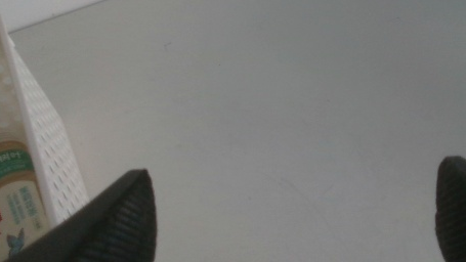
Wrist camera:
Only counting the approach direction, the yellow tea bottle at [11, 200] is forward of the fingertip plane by 8.4 in.
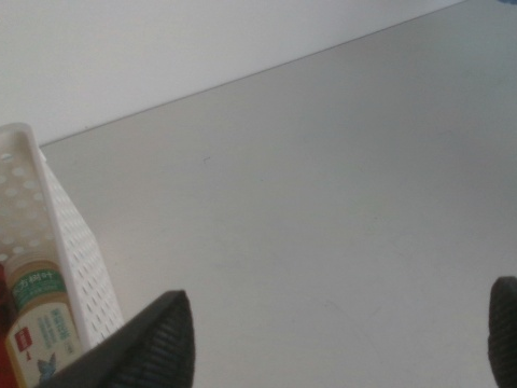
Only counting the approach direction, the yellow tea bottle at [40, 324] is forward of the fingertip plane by 8.4 in.
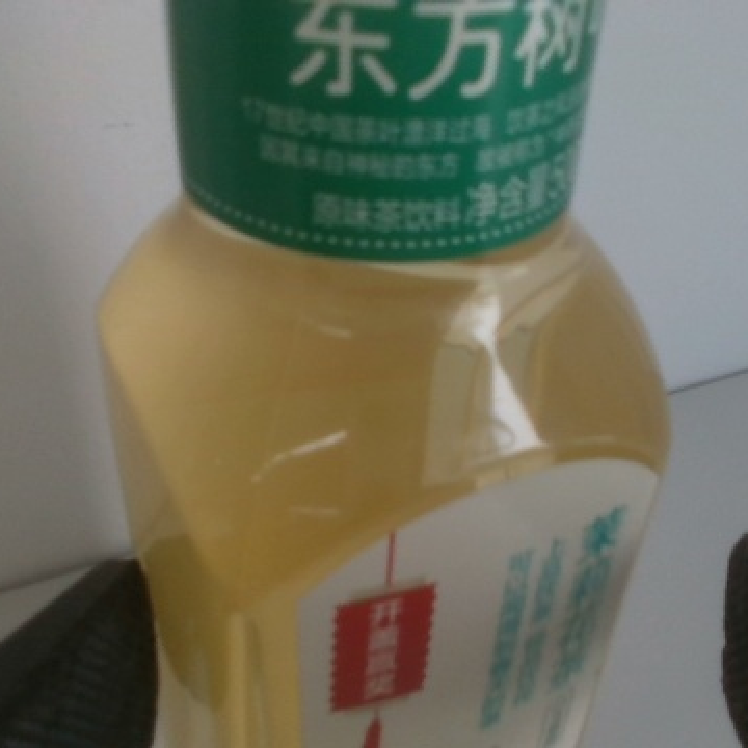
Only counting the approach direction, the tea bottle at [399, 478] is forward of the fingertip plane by 4.2 in.
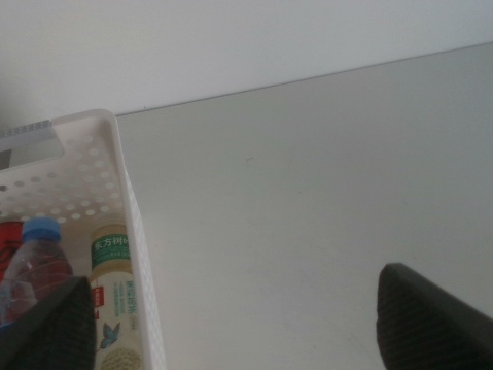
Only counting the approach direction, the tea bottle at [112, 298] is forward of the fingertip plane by 8.8 in.
